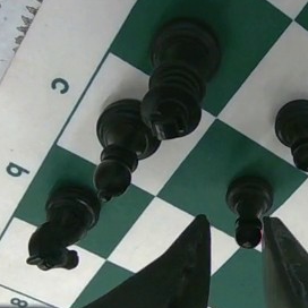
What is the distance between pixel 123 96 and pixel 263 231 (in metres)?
0.06

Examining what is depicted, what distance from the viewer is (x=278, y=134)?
5.65 inches

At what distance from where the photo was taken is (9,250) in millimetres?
192

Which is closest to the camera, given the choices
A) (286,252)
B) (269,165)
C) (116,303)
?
(116,303)

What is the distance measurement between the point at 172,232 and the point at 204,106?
0.05m

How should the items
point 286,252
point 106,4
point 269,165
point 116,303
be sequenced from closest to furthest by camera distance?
point 116,303 < point 286,252 < point 106,4 < point 269,165

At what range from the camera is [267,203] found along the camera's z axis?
0.15 m

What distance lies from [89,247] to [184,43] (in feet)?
0.30

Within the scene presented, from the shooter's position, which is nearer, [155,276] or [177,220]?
[155,276]

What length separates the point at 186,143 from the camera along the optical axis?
15.5 cm

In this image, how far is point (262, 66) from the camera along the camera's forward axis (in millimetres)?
137

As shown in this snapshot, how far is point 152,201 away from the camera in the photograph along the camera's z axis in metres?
0.17

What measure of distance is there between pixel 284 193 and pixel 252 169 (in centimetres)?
1.5

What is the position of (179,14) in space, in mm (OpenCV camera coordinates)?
(7, -38, 133)

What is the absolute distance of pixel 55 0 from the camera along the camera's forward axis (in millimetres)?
137

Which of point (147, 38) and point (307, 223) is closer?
point (147, 38)

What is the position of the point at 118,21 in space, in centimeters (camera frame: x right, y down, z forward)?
(-0.9, -3.6, 13.7)

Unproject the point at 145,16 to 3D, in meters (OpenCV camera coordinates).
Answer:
(-0.002, -0.037, 0.135)

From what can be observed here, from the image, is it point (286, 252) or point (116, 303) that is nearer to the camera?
point (116, 303)

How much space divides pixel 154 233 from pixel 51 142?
48 millimetres

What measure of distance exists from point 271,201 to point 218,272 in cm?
4.3

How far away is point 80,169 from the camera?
16.7cm

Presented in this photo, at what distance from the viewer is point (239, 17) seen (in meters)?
0.13
